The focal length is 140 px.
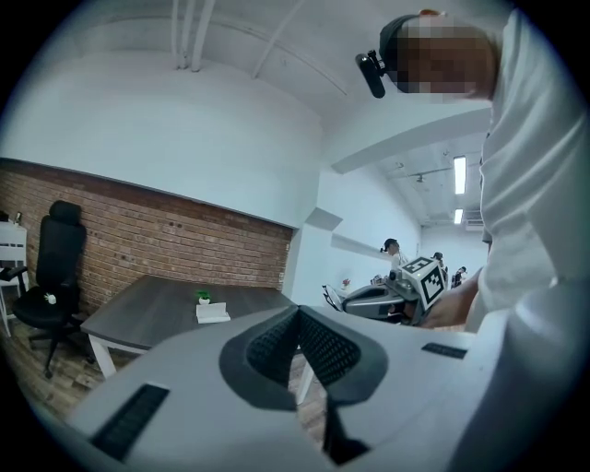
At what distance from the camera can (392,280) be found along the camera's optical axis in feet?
0.812

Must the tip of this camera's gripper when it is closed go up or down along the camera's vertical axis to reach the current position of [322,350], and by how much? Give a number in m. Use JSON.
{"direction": "down", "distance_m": 0.018}

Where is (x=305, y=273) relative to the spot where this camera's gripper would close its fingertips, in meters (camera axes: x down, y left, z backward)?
(0.329, -0.095, -1.291)

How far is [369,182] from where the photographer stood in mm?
2203

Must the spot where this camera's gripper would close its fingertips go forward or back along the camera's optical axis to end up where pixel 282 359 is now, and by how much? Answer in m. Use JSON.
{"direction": "back", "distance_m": 0.035}

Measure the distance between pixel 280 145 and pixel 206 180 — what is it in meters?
0.821

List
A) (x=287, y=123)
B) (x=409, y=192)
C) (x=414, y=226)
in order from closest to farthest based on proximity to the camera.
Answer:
(x=287, y=123)
(x=409, y=192)
(x=414, y=226)

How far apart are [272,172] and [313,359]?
139.3cm

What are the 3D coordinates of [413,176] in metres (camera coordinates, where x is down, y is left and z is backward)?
(-1.199, -2.358, -2.173)

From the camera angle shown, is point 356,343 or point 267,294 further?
point 267,294

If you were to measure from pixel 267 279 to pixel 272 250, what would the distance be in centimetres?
31.1

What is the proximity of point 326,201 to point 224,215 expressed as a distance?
976mm

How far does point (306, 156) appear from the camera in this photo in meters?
1.477

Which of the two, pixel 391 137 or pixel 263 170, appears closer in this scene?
pixel 391 137

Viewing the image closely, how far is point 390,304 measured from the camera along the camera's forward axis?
0.197 metres

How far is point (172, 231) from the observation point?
0.933m

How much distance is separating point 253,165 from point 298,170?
491mm

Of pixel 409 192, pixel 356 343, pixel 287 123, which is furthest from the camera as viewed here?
pixel 409 192

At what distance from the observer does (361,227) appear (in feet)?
6.672

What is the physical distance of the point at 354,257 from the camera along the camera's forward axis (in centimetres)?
211.5

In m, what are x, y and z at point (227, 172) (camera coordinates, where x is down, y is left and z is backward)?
(-0.534, 0.574, -1.045)

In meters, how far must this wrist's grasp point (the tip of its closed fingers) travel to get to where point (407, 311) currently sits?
0.222

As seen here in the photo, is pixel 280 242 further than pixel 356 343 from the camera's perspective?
Yes

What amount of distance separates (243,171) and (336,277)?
1.734 meters

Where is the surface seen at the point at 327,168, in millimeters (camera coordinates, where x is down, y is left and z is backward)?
(-722, -340, -1369)

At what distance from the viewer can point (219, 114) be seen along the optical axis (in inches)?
37.93

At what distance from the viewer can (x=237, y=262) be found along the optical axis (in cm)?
122.7
